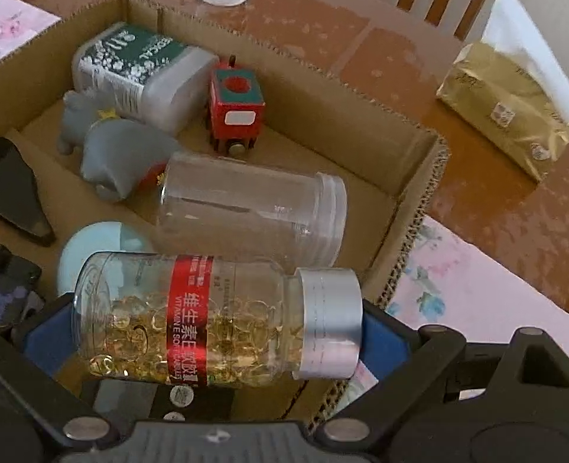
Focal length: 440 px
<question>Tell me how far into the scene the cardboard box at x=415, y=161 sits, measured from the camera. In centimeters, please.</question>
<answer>About 26.7 centimeters.</answer>
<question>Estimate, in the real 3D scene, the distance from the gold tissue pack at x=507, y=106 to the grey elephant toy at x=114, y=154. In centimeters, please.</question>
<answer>About 32.3 centimeters.</answer>
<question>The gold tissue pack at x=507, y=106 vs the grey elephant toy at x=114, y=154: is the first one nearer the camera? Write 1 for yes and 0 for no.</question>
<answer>0</answer>
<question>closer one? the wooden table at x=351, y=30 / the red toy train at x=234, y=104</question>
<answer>The red toy train.</answer>
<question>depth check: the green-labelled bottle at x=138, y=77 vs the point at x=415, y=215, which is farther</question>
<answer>The green-labelled bottle at x=138, y=77.</answer>
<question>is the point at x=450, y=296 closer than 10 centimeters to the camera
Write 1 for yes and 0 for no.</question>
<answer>0</answer>
